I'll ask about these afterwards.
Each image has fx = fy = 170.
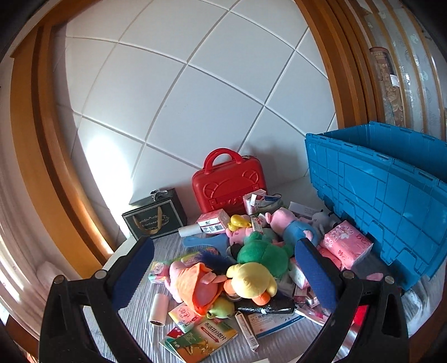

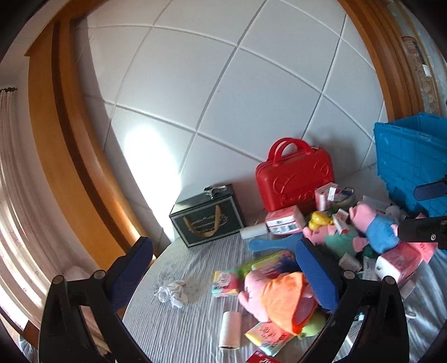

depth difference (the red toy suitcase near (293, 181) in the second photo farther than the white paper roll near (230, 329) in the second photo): 25.9 cm
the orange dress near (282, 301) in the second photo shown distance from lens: 25.2 cm
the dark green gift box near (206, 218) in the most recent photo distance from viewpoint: 66.7 cm
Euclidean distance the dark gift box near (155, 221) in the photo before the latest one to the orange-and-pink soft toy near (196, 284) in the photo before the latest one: 48.0 cm
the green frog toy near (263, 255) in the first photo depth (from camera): 35.8 cm
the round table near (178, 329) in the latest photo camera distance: 35.6 cm
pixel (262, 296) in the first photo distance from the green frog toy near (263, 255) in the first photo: 9.4 cm
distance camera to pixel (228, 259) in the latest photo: 57.9 cm
